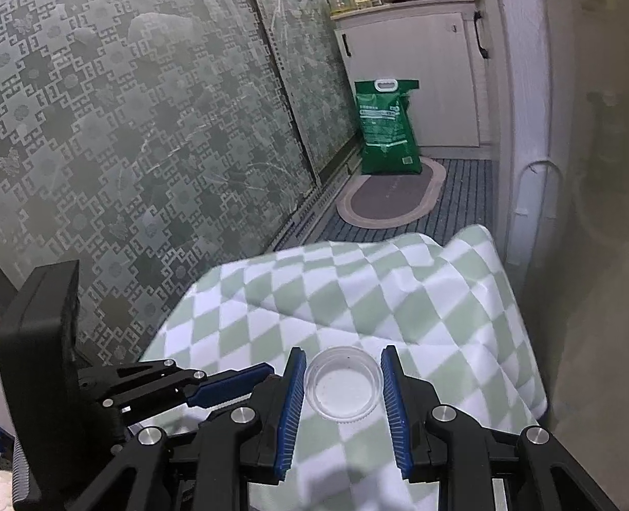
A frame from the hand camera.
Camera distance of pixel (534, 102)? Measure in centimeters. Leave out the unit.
30.8
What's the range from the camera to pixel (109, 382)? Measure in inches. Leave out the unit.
6.0
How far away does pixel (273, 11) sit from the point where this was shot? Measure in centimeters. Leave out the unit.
82.3
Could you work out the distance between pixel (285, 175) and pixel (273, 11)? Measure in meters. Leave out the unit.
0.597
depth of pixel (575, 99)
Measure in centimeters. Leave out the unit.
19.3
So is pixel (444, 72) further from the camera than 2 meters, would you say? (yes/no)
no
